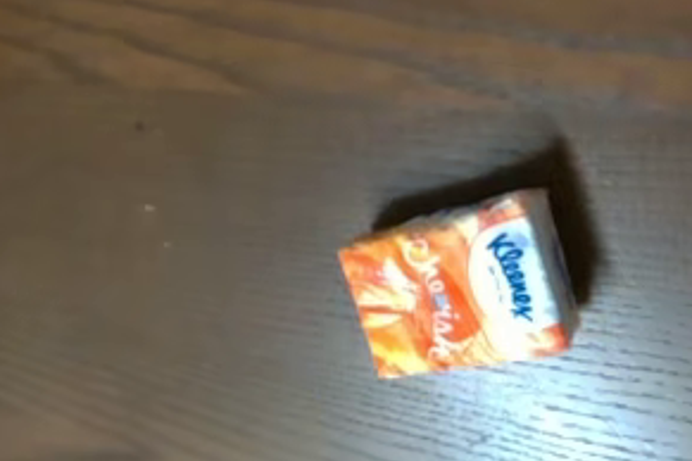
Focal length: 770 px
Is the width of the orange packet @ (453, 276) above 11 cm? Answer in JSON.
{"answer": false}
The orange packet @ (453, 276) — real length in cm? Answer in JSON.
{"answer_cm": 7.4}
